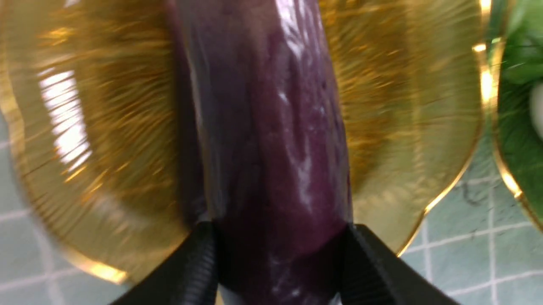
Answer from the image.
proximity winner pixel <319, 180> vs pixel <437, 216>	pixel <319, 180>
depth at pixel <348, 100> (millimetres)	237
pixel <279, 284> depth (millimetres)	95
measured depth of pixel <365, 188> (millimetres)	245
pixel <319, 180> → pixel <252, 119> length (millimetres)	23
